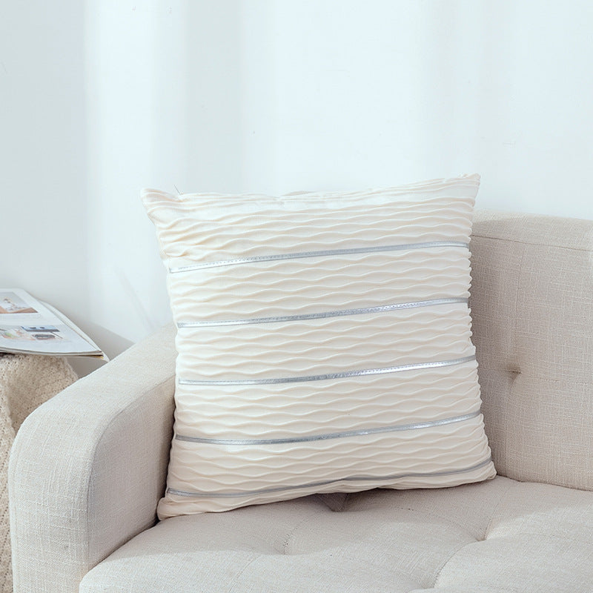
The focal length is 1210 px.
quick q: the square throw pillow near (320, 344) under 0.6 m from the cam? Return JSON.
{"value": false}
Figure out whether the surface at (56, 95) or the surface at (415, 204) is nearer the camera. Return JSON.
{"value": "surface at (415, 204)"}
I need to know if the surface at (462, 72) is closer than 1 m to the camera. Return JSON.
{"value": false}
